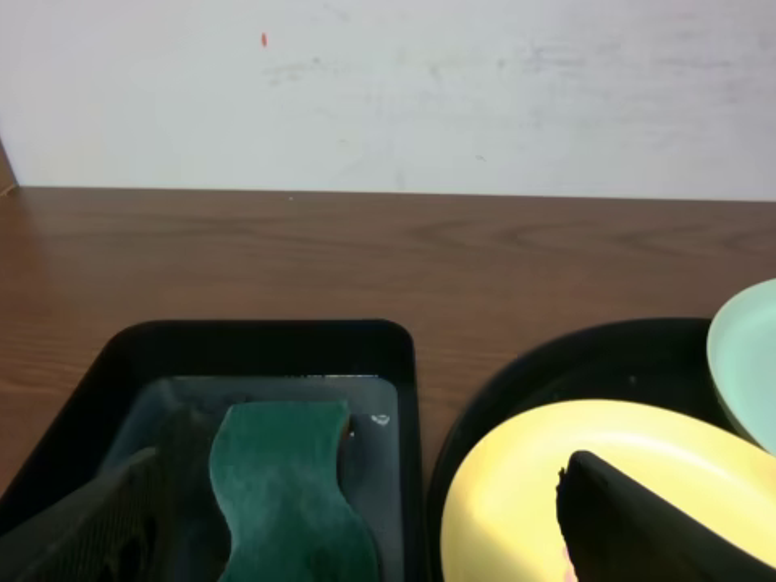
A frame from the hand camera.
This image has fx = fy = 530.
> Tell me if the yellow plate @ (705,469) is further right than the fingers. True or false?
True.
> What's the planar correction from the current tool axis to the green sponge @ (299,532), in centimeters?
Shift 3 centimeters to the left and 12 centimeters down.
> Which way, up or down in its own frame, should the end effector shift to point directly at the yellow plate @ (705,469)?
You'd move down.
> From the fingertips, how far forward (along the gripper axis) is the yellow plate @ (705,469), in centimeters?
13 centimeters more.
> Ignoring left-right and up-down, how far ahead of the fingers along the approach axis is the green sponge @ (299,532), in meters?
Approx. 0.08 meters.
